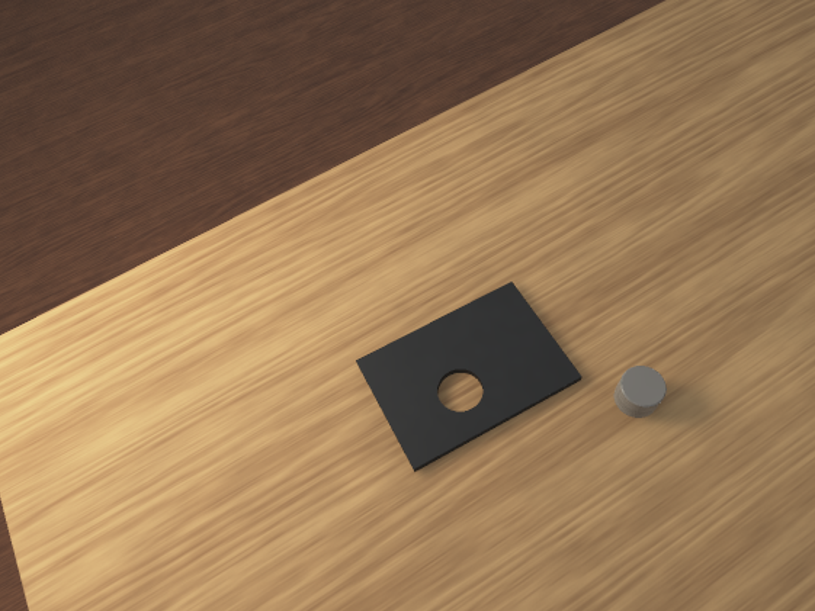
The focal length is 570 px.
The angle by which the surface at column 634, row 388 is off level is 0 deg.
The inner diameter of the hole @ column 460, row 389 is 1.6 inches.
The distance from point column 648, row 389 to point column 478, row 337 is 6.0 inches.
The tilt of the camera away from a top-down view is 32 deg.
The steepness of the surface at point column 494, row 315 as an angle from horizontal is 0 deg.
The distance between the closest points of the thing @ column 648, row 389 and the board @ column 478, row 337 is 1.2 inches.
